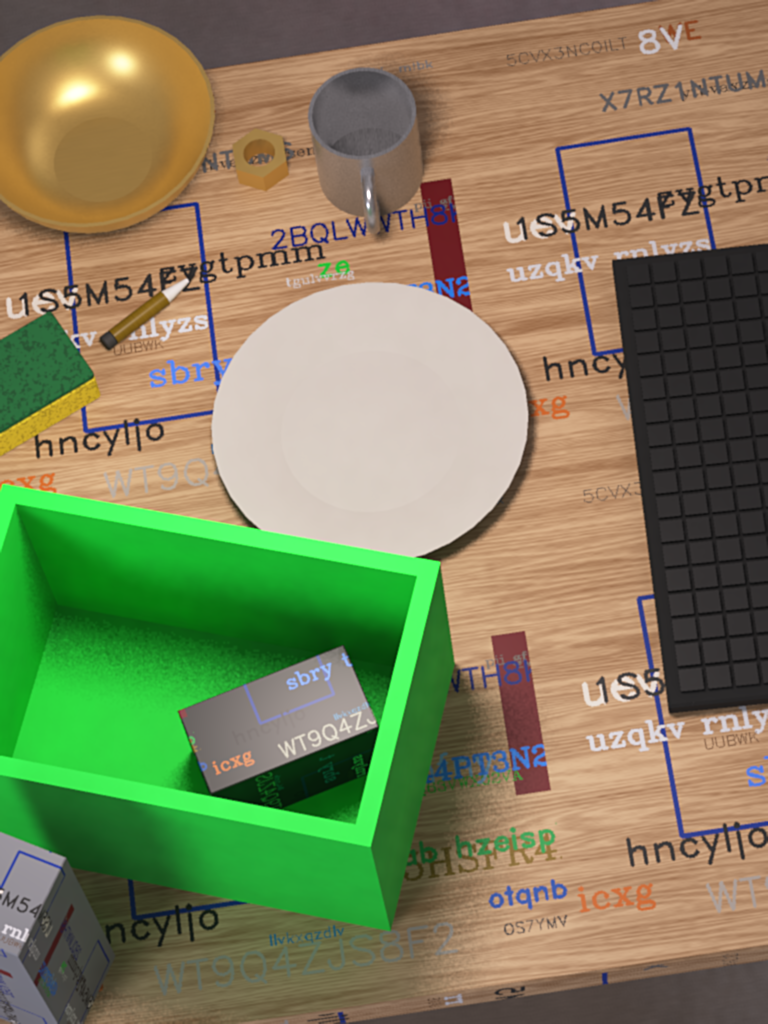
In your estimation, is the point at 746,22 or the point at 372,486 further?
the point at 746,22

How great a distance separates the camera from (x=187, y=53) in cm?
238.6

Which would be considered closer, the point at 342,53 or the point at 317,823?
the point at 317,823

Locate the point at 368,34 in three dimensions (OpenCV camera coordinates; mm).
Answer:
(-16, -484, 3208)

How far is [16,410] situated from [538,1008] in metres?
0.80

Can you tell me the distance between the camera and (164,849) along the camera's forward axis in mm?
2089

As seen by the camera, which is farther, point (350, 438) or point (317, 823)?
point (350, 438)

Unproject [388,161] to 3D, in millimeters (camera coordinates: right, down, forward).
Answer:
(3, -257, 2319)

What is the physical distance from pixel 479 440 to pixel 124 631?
290 millimetres

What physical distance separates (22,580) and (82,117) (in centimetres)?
44.5

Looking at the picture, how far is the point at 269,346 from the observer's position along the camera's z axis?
2322mm

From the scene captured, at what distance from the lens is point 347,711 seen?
2.13 metres

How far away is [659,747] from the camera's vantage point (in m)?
2.18

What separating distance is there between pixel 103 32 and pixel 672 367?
20.18 inches

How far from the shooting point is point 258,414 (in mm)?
2305

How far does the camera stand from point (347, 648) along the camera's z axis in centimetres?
220.7

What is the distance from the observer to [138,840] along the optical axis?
2085 mm
